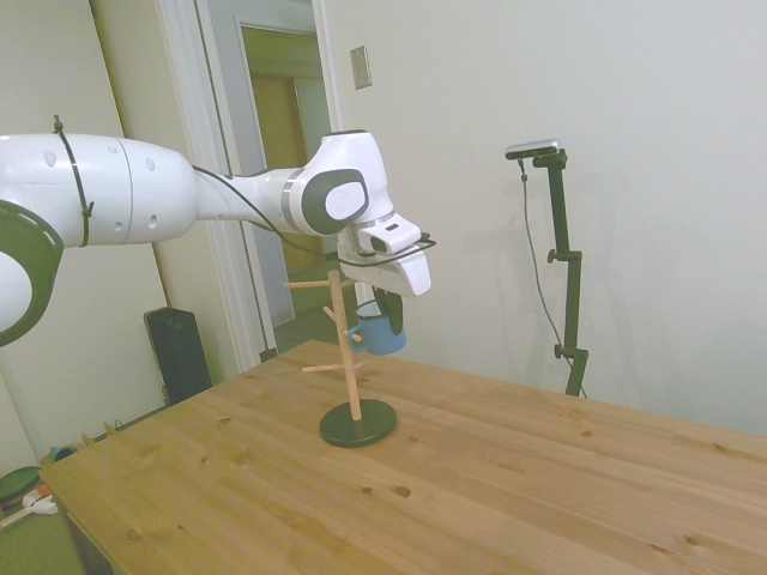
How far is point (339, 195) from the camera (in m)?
0.638
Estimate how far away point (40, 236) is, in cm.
38.5
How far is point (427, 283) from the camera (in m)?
0.722
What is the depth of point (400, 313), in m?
0.819
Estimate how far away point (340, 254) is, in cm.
83.7
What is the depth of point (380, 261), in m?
0.753
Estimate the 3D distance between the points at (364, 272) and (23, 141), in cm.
49.0
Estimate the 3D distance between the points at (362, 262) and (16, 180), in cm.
48.2
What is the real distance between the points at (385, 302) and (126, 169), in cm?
45.4
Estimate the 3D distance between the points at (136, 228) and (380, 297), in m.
0.423
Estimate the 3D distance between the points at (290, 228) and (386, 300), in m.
0.212
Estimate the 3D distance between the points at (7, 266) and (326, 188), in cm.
35.7
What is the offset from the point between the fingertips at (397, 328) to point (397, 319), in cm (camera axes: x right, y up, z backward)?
-0.1, 1.8, 2.0
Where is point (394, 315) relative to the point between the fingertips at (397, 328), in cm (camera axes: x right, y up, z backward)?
-0.5, 2.5, 2.8
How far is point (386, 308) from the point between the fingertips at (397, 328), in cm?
4.9
